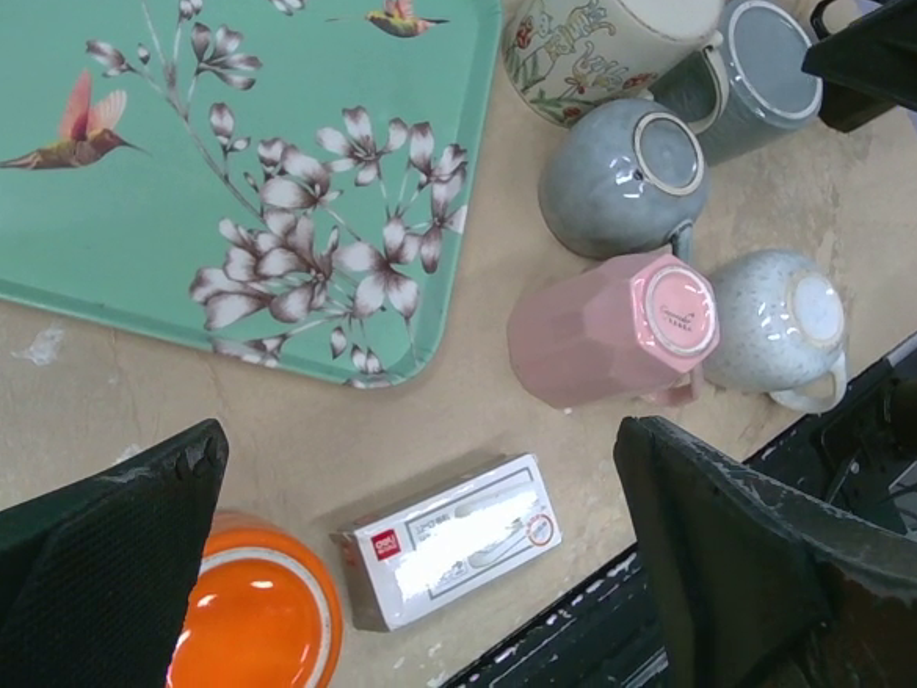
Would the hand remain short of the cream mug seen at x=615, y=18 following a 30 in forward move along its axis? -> Nope
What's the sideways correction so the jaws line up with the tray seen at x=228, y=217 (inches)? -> 4.8 in to the left
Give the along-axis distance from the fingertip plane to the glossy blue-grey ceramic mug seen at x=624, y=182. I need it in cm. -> About 24.0 cm
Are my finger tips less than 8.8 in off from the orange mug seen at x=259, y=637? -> Yep
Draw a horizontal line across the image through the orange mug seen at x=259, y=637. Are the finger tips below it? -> Nope
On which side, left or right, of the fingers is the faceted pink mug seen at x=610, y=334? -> Right
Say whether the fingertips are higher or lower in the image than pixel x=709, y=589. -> Higher
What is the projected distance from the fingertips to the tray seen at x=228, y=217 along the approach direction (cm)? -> About 20.3 cm
